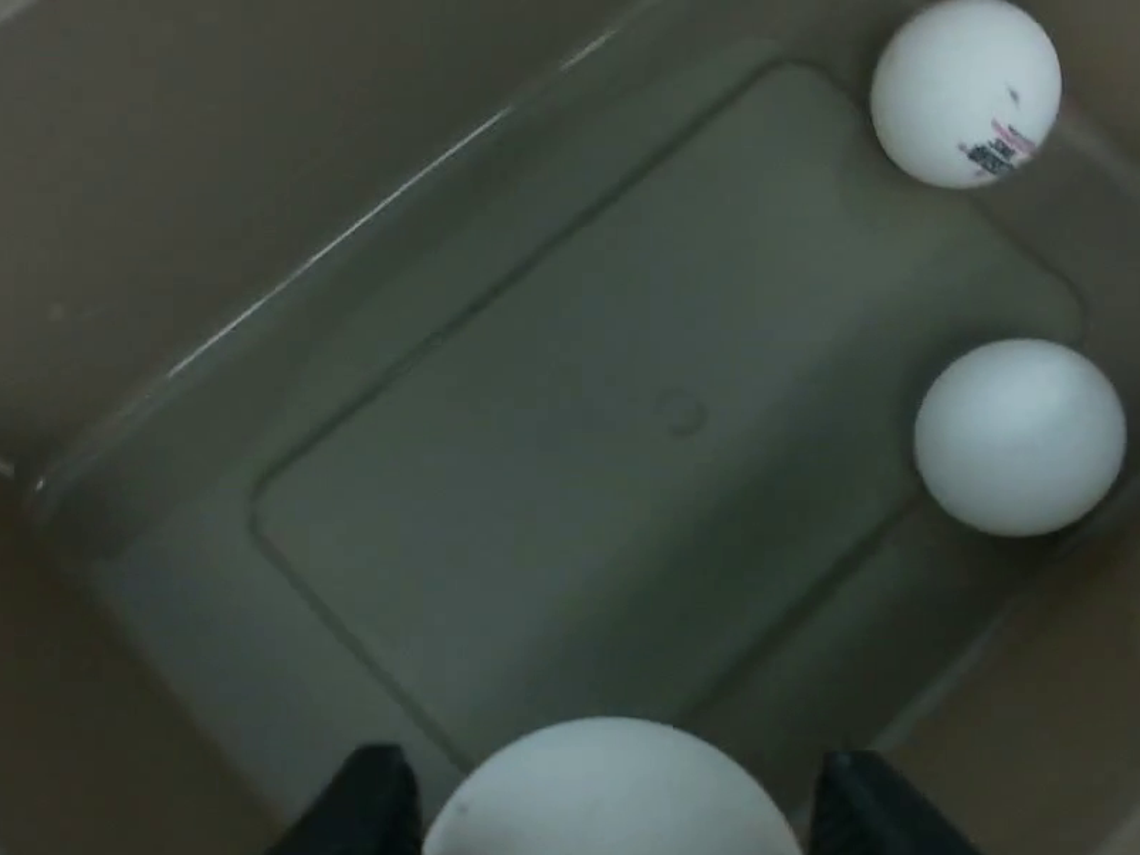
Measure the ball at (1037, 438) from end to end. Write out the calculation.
True size: about 4.4 cm
Endpoints: (914, 438), (1125, 438)
Size in pixels = 1125 - 914 = 211 px
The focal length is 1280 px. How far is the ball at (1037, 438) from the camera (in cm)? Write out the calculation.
Depth = focal length * true size / size in pixels = 1280 * 4.4 / 211 = 26.7 cm
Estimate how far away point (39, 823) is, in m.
0.19
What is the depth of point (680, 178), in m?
0.30
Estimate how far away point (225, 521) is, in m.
0.28
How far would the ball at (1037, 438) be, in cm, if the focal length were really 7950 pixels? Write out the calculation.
Depth = focal length * true size / size in pixels = 7950 * 4.4 / 211 = 165.8 cm
